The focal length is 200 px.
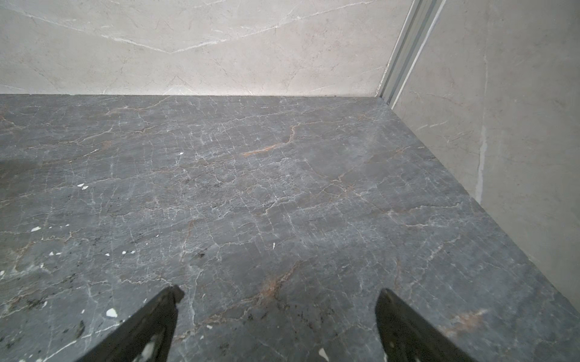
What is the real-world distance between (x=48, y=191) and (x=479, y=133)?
1.822 ft

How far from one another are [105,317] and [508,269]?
0.357m

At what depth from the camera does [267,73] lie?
40.5cm

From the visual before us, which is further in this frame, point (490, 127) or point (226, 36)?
point (226, 36)

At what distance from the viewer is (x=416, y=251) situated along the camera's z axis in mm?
204

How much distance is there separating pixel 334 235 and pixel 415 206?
0.369 feet

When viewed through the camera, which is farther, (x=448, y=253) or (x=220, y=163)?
(x=220, y=163)

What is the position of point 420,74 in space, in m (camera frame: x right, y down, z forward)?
(0.264, -0.186, 0.382)

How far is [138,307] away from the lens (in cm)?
15.7

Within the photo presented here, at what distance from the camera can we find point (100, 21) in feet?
1.067

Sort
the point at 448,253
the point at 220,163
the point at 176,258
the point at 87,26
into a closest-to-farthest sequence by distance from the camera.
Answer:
1. the point at 176,258
2. the point at 448,253
3. the point at 220,163
4. the point at 87,26

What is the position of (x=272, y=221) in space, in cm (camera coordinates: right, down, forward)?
(-0.9, 4.2, 21.6)

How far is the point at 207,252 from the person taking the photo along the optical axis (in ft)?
0.624

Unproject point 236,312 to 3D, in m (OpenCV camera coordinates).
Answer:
(-0.034, 0.098, 0.159)

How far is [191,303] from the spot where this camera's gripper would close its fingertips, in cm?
10.5

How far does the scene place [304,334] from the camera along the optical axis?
153mm

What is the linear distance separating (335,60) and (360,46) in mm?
51

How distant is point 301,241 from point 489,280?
17.8 centimetres

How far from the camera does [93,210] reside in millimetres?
211

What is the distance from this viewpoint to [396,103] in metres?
0.441

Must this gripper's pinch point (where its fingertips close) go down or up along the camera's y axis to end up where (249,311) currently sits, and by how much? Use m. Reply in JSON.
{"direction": "down", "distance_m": 0.047}

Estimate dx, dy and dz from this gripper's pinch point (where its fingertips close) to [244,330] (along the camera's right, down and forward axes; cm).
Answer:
(-2.5, 5.5, 5.8)

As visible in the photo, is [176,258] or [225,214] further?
[225,214]

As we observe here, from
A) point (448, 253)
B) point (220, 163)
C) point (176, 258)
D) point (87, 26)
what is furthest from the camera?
point (87, 26)

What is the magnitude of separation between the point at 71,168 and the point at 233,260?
0.235 m

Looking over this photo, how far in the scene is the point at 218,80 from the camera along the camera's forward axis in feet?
1.317

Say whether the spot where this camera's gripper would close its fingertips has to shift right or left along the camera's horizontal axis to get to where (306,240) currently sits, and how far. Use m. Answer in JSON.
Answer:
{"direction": "right", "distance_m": 0.027}
